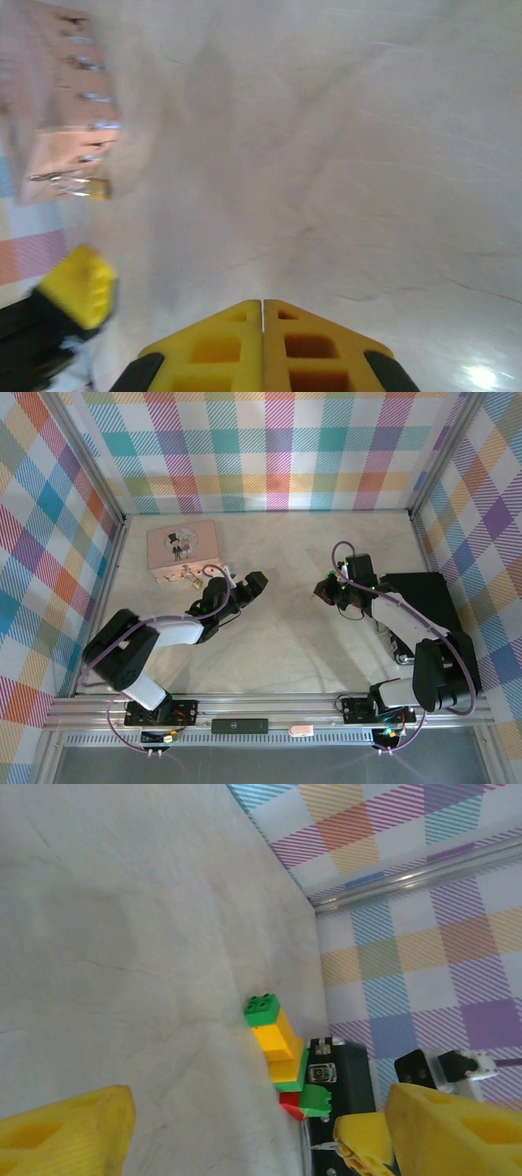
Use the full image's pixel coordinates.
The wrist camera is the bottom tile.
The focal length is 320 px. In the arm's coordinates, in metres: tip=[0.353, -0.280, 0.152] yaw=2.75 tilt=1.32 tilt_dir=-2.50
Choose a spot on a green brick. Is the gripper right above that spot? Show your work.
Green brick: pixel (316, 1097)
Where the gripper would land: (1, 1126)
Error right in the picture ≈ 0.324 m
Error up in the picture ≈ 0.059 m
Picture right, in the arm's axes = (cos(yaw), sin(yaw)) = (cos(2.75), sin(2.75)) = (-0.924, 0.382)
Picture up, in the arm's axes = (-sin(yaw), cos(yaw)) = (-0.382, -0.924)
Move = error right * picture right + error up * picture up = 0.324 * (-0.924, 0.382) + 0.059 * (-0.382, -0.924) = (-0.322, 0.069) m
New position = tip + move = (0.353, -0.280) + (-0.322, 0.069) = (0.031, -0.211) m
Distance to move = sqrt((-0.322)^2 + 0.069^2) = 0.329 m
Lined up (within 0.02 m)? 0.329 >= 0.02, so no
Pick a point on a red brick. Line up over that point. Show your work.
Red brick: pixel (287, 1105)
Where the gripper would land: (1, 1126)
Error right in the picture ≈ 0.306 m
Error up in the picture ≈ 0.051 m
Picture right, in the arm's axes = (cos(yaw), sin(yaw)) = (cos(2.75), sin(2.75)) = (-0.924, 0.382)
Picture up, in the arm's axes = (-sin(yaw), cos(yaw)) = (-0.382, -0.924)
Move = error right * picture right + error up * picture up = 0.306 * (-0.924, 0.382) + 0.051 * (-0.382, -0.924) = (-0.302, 0.070) m
New position = tip + move = (0.353, -0.280) + (-0.302, 0.070) = (0.051, -0.210) m
Distance to move = sqrt((-0.302)^2 + 0.070^2) = 0.310 m
Lined up before moving (within 0.02 m)? 0.310 >= 0.02, so no
